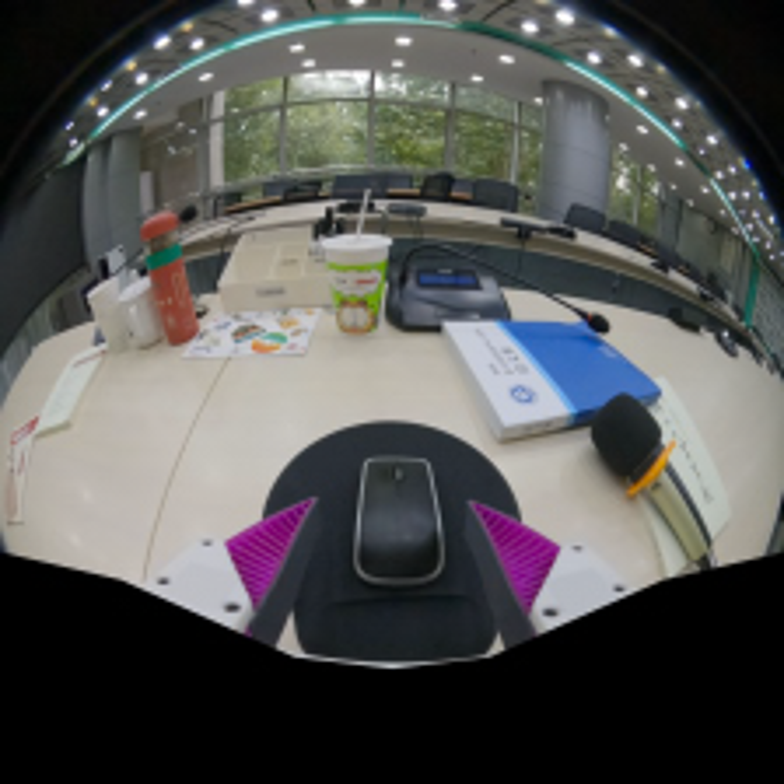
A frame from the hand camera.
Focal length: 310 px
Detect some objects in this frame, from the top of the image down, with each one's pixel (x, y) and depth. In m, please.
- black chair: [400, 180], 3.591 m
- black chair: [435, 187], 2.294 m
- black chair: [281, 187], 3.268 m
- black chair: [302, 190], 2.209 m
- black chair: [491, 194], 2.456 m
- black chair: [589, 218], 2.455 m
- black chair: [621, 232], 2.867 m
- green and white cup: [358, 267], 0.354 m
- orange bottle: [166, 274], 0.343 m
- black conference microphone: [596, 323], 0.408 m
- sticker sheet: [257, 334], 0.438 m
- blue and white book: [523, 376], 0.335 m
- black computer mouse: [400, 544], 0.189 m
- black mouse pad: [337, 614], 0.162 m

